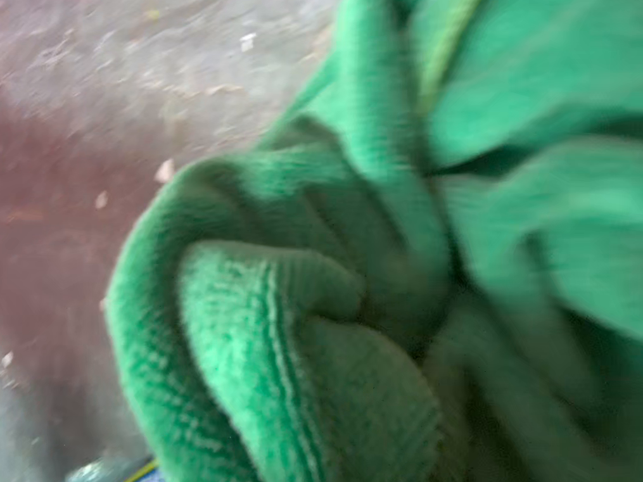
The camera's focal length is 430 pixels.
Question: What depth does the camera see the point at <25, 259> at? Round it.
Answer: 25 cm

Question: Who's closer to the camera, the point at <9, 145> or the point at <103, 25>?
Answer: the point at <103, 25>

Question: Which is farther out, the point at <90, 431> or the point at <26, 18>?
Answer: the point at <26, 18>

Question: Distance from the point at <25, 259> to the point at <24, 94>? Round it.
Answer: 10 cm

